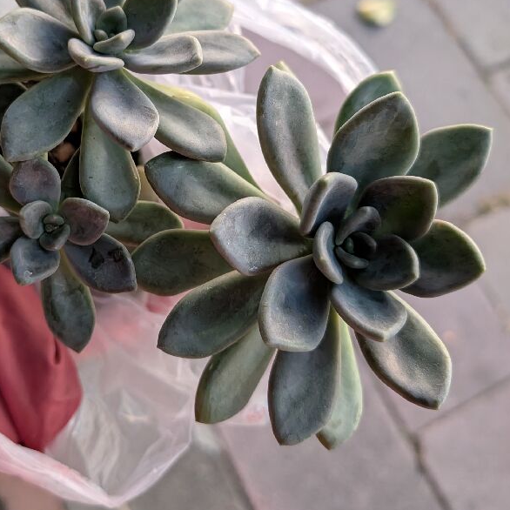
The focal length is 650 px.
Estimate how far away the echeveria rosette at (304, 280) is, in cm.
29.0
